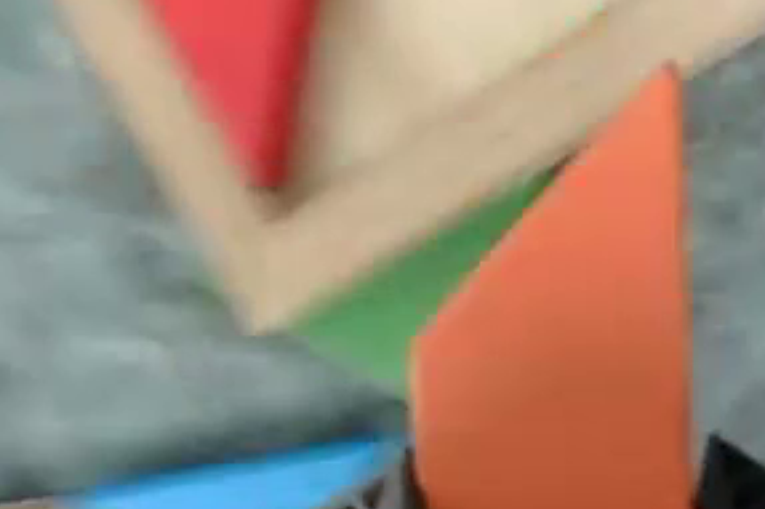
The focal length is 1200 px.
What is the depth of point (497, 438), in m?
0.118
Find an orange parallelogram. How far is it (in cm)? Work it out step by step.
Position in the image: (566, 310)
Endpoints: (416, 462), (690, 454)
Size in pixels = √((690 − 416)² + (462 − 454)²) = 274 px
Real size ≈ 2.7 cm
Depth = focal length × real size / size in pixels = 1200 × 2.7 / 274 = 11.8 cm
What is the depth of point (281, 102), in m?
0.149
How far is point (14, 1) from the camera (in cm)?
17.1
